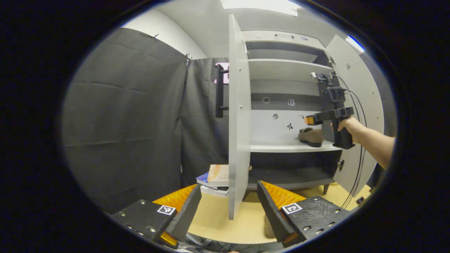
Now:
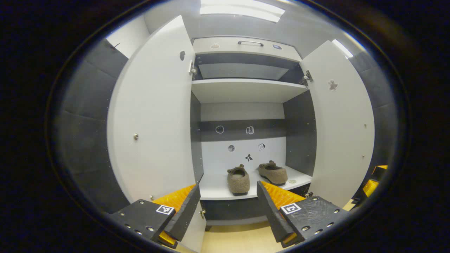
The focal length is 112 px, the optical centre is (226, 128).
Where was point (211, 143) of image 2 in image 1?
[259, 111]
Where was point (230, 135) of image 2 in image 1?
[274, 105]
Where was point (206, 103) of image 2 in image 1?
[255, 79]
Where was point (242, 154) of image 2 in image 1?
[284, 122]
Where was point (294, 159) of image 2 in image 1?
[327, 131]
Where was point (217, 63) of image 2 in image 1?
[262, 49]
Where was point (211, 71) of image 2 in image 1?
[258, 55]
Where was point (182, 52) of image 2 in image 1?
[242, 41]
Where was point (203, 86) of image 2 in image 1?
[256, 64]
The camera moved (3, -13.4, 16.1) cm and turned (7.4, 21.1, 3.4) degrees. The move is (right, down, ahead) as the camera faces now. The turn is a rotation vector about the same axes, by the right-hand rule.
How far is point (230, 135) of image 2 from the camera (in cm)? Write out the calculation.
Same point in image 1: (274, 105)
Lens distortion: too large to triangulate
Depth by eye ~ 59.5 cm
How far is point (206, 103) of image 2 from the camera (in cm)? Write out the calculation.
Same point in image 1: (255, 79)
Lens distortion: too large to triangulate
Depth by eye ~ 59.8 cm
